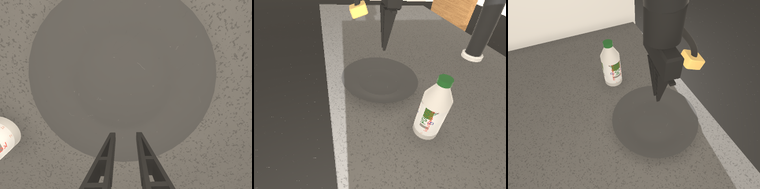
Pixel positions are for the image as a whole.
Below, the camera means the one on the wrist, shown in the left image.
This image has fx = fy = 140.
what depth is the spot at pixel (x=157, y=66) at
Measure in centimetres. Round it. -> 20 centimeters
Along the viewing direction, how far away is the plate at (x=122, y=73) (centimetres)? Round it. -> 21 centimeters
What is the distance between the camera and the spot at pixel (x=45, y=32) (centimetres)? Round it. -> 18 centimeters
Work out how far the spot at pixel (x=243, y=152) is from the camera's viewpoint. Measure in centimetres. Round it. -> 26 centimeters
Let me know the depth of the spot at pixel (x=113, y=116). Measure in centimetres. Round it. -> 23 centimeters
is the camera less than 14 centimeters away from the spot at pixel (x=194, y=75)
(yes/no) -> No
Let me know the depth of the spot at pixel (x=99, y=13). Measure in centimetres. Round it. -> 17 centimeters
